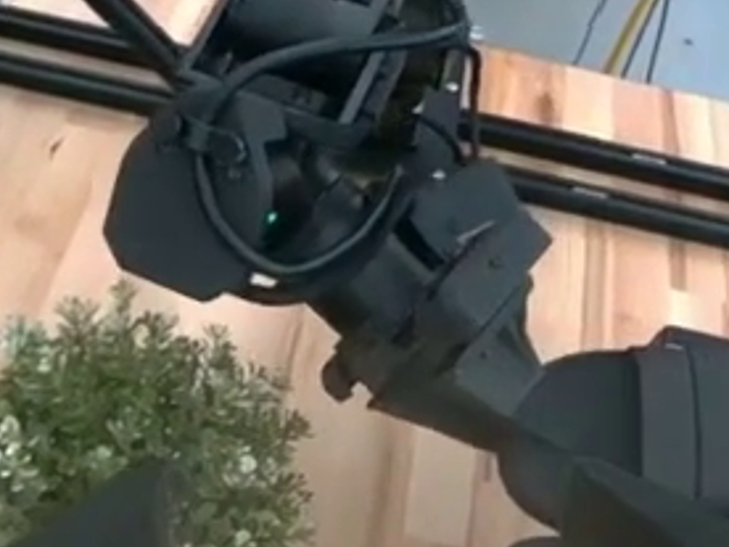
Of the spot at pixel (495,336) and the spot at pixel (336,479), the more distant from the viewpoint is the spot at pixel (336,479).
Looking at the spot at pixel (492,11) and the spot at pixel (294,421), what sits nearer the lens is the spot at pixel (294,421).
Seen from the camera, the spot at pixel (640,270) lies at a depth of 0.72 meters.
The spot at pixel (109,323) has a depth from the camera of 0.40 meters.
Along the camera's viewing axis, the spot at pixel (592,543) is 0.10 meters out.
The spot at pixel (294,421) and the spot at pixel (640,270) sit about 0.41 meters from each other.
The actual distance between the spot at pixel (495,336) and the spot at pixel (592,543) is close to 0.27 meters.
